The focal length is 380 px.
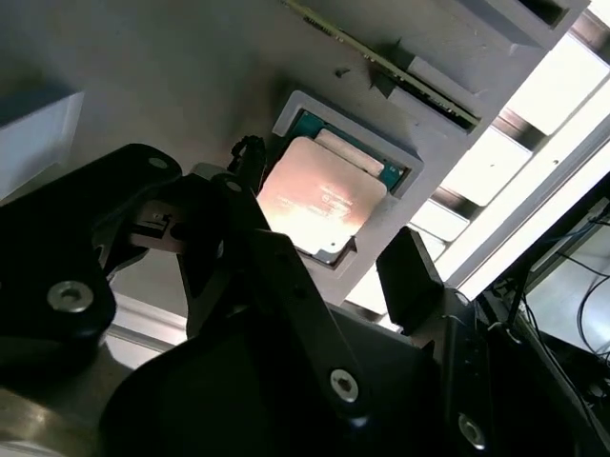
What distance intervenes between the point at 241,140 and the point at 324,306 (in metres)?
0.090

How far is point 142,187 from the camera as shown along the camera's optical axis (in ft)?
0.308

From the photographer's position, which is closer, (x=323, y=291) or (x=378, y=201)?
(x=378, y=201)

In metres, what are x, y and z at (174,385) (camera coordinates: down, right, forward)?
(0.026, -0.021, 0.061)

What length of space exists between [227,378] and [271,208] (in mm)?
90

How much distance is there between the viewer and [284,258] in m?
0.091

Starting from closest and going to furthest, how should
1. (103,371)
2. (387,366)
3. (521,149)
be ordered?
(103,371), (387,366), (521,149)

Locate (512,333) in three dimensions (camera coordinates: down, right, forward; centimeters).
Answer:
(3.3, 6.3, 11.3)

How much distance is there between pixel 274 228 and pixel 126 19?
91mm

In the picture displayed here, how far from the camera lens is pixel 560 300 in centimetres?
117.5

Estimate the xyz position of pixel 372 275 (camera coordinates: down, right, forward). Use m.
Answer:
(0.026, 0.036, 0.197)

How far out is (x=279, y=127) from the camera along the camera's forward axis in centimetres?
13.5

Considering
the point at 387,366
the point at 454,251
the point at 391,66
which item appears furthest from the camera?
the point at 454,251

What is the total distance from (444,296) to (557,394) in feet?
0.128

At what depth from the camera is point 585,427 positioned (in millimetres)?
88

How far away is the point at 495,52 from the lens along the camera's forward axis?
133 millimetres

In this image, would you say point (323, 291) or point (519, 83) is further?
point (323, 291)

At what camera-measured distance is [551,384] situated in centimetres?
9.8

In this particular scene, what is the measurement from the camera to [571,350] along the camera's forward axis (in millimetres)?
1465

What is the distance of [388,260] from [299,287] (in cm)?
8.3

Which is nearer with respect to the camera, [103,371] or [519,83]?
[103,371]

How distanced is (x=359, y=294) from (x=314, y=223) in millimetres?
69

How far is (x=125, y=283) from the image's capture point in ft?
0.620
